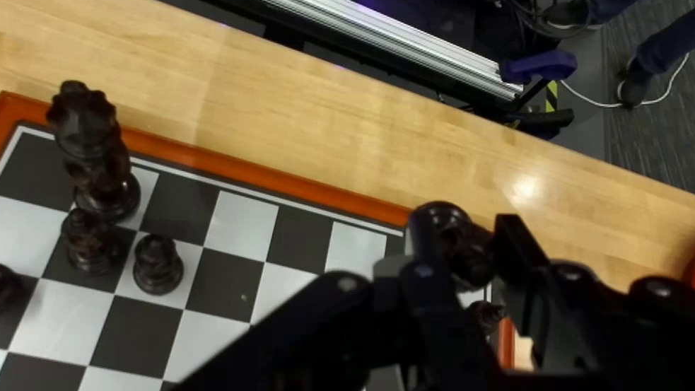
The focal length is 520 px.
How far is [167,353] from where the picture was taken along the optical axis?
0.304 m

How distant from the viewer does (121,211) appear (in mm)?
318

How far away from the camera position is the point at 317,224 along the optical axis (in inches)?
14.10

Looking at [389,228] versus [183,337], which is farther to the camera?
[389,228]

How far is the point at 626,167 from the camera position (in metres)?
1.754

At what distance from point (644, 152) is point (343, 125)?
175.6 cm

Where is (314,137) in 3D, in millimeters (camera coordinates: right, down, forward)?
(-26, -45, 405)

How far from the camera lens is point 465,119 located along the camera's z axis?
45.8cm

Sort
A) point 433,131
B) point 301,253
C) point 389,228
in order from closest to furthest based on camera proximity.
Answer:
point 301,253 → point 389,228 → point 433,131

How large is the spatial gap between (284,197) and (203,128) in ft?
0.256

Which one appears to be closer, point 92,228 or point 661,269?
point 92,228

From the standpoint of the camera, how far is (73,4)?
0.375m

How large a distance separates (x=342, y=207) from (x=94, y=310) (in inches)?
6.48

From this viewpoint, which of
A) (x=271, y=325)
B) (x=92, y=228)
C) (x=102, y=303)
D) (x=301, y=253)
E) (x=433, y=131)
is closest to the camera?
(x=271, y=325)

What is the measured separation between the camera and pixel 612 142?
178.0 cm

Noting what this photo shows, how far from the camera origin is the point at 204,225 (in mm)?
337

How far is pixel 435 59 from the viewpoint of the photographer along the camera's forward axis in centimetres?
57.1

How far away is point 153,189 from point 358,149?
15.6cm

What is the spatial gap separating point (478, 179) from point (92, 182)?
29.2 cm

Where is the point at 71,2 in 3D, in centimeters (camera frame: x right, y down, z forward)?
(-19.3, -13.6, 37.6)

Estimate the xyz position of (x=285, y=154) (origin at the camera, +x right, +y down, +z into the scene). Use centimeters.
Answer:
(-4.6, -3.1, 39.1)

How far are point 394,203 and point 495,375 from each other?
1.054ft

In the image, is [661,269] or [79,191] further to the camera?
[661,269]
